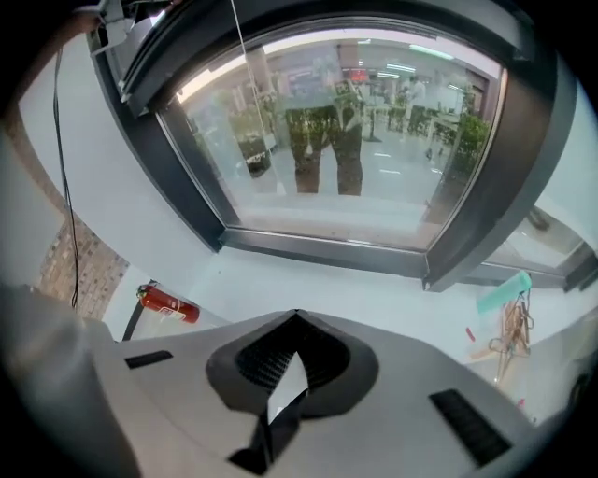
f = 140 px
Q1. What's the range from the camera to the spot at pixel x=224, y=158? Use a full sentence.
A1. The range from the camera to the spot at pixel x=224, y=158 is 43.7 centimetres.

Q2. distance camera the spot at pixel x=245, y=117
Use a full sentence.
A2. The distance from the camera to the spot at pixel x=245, y=117 is 31.6 centimetres.

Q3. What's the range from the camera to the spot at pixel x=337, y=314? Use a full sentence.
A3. The image puts the spot at pixel x=337, y=314 at a depth of 44.9 centimetres.

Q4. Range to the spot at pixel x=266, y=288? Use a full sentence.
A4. The camera sees the spot at pixel x=266, y=288 at a depth of 54.0 centimetres.

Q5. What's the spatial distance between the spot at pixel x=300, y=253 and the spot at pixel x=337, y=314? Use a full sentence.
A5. In the real scene, the spot at pixel x=300, y=253 and the spot at pixel x=337, y=314 are separated by 26.3 centimetres, point to point.

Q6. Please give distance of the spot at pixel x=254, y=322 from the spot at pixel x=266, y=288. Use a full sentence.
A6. The direct distance between the spot at pixel x=254, y=322 and the spot at pixel x=266, y=288 works out to 48.5 centimetres.

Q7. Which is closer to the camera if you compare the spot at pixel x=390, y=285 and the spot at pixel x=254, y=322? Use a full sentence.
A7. Of the spot at pixel x=390, y=285 and the spot at pixel x=254, y=322, nearest the camera position is the spot at pixel x=254, y=322.

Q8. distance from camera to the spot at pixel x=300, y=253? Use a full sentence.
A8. The range from the camera to the spot at pixel x=300, y=253 is 55.2 centimetres.

